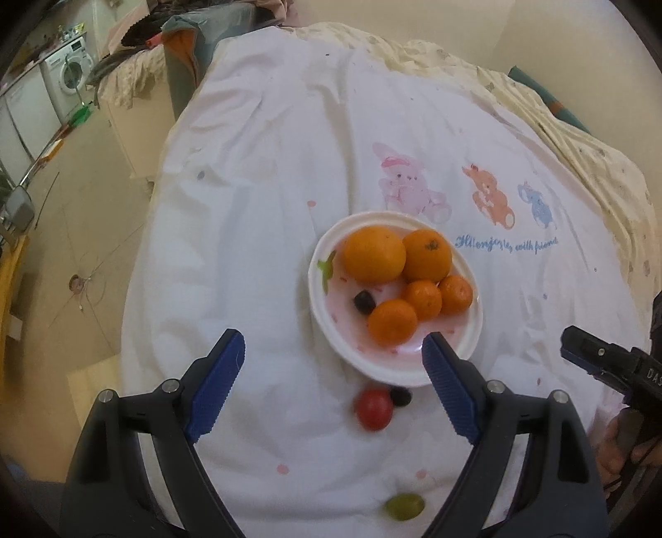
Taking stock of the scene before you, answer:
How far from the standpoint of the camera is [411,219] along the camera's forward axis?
0.30 m

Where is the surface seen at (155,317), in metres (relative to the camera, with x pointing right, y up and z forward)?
(-0.158, -0.046, 0.184)

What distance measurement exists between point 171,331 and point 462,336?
0.28m

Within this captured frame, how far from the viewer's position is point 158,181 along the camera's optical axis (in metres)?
0.28

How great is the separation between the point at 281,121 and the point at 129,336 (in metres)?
0.36

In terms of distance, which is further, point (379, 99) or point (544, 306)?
point (379, 99)

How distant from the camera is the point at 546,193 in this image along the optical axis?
441 mm

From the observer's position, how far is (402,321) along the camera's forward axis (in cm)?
21.8

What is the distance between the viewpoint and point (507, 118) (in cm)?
60.8

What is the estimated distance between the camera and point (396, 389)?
0.693ft

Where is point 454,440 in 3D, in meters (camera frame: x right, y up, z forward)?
(0.122, -0.176, 0.190)

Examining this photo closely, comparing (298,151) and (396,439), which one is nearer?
(396,439)

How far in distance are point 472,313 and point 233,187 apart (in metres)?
0.30

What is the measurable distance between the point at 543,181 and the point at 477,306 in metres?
0.52

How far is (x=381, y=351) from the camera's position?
23.3cm

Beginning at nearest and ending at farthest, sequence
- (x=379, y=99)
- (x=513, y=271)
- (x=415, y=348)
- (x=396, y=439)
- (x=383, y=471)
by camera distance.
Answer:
(x=383, y=471) → (x=396, y=439) → (x=415, y=348) → (x=513, y=271) → (x=379, y=99)

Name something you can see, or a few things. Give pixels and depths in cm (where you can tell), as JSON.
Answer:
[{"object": "white bowl", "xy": [331, 331], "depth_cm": 21.4}, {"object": "washing machine", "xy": [68, 81]}, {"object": "rumpled cream blanket", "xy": [558, 137]}, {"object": "red cherry tomato", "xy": [373, 408], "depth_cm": 18.9}, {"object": "dark grape", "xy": [364, 301], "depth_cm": 24.2}, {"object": "green grape", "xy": [406, 505]}]

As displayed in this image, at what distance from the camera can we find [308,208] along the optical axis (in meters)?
0.29
